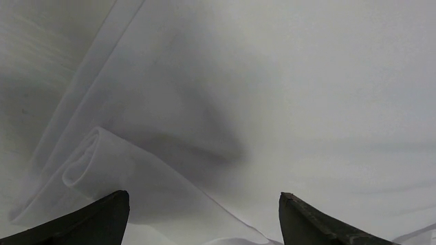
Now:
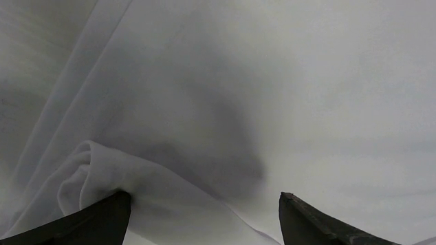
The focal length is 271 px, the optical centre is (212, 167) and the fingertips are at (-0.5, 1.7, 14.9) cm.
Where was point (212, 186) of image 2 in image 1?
[199, 178]
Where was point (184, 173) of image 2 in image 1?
[175, 165]
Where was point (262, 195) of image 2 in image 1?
[244, 187]
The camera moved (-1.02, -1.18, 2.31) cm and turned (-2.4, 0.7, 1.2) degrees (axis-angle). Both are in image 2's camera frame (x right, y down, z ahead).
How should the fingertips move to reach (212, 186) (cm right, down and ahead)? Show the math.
Same point in image 1: (199, 178)
Lens distortion: small
Corrected for the turn = (199, 178) rotated by (2.4, -0.7, -1.2) degrees = (196, 167)
Disparity in y = 167 − 186 = -19 px
Pixels from centre = 167 − 167 = 0 px
Depth = (focal length × move down − pixels from centre × move ahead) ÷ disparity = (271 × (-1.18) − 0 × 2.31) ÷ (-19) = (-319.78 − 0) ÷ (-19) = -319.78 ÷ (-19) = 16.8 cm
Right of the camera = (x − centre x) × depth ÷ focal length = (212 − 212) × 16.8 ÷ 271 = 0.0 cm
Down from the camera = (y − centre y) × depth ÷ focal length = (186 − 167) × 16.8 ÷ 271 = 1.2 cm
From the fingertips = (right, down, depth) − fingertips = (0.0, 1.2, 16.8) − (-0.5, 1.7, 14.9) = (0.5, -0.5, 1.9) cm
Between the fingers? no
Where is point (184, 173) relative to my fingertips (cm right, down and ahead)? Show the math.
Same point in image 1: (175, 165)
Lens distortion: small
Corrected for the turn = (175, 165) rotated by (2.4, -0.7, -1.2) degrees = (171, 154)
Disparity in y = 154 − 173 = -19 px
Pixels from centre = 154 − 167 = -13 px
Depth = (focal length × move down − pixels from centre × move ahead) ÷ disparity = (271 × (-1.18) − (-13) × 2.31) ÷ (-19) = (-319.78 − (-30.03)) ÷ (-19) = -289.75 ÷ (-19) = 15.2 cm
Right of the camera = (x − centre x) × depth ÷ focal length = (184 − 212) × 15.2 ÷ 271 = -1.6 cm
Down from the camera = (y − centre y) × depth ÷ focal length = (173 − 167) × 15.2 ÷ 271 = 0.3 cm
From the fingertips = (right, down, depth) − fingertips = (-1.6, 0.3, 15.2) − (-0.5, 1.7, 14.9) = (-1.1, -1.4, 0.3) cm
Between the fingers? maybe
